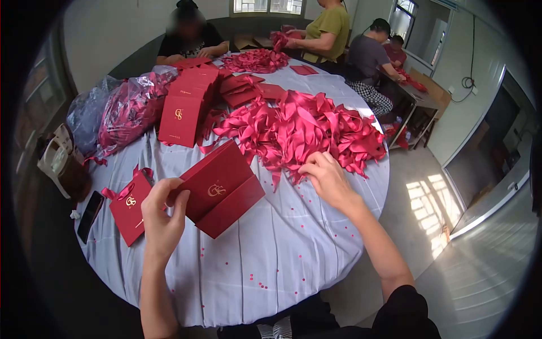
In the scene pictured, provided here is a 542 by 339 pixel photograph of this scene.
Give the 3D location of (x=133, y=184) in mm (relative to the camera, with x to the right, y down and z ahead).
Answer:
(-360, 32, 320)

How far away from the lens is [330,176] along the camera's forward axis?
1.032ft

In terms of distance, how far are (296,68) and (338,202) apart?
2.621 feet

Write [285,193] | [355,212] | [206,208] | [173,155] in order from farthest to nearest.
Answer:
[173,155] > [285,193] > [355,212] > [206,208]

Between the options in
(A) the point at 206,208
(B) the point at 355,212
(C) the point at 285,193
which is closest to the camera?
(A) the point at 206,208

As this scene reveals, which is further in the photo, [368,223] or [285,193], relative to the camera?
[285,193]

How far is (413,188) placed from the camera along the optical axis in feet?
4.676

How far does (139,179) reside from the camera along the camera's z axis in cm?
33.2

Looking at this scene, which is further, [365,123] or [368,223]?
[365,123]

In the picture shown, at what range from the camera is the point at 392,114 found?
72.57 inches

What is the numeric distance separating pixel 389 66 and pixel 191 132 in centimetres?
152.3

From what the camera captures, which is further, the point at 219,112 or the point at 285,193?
the point at 219,112

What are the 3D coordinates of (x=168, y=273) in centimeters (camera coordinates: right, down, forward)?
(-21.7, 20.0, 25.0)

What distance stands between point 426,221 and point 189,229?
6.303 feet

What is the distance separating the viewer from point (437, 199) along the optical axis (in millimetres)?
1349

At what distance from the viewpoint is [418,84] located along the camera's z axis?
132.5 cm

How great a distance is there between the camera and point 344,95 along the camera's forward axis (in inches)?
27.93

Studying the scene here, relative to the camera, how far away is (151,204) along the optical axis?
0.173 metres

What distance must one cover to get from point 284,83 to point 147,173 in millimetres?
637

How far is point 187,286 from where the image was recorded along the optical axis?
24.1cm

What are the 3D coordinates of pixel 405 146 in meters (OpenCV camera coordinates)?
(1.422, -0.292, 1.563)

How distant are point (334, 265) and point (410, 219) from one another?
1.539m

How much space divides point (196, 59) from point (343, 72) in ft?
4.321
